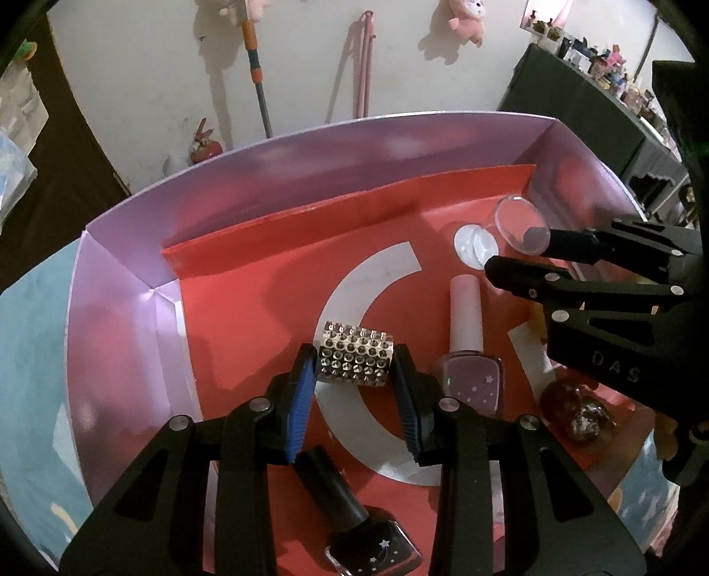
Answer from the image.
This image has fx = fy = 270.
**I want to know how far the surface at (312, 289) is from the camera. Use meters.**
The camera is 0.144m from the surface at (312, 289).

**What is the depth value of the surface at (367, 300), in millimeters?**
Maybe 143mm.

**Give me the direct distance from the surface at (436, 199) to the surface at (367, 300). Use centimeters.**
Close to 7.9cm.

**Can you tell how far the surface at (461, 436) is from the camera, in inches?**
I'd estimate 2.3in.

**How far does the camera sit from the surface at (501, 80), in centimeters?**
About 87.6cm.

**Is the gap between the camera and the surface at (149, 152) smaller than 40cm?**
no

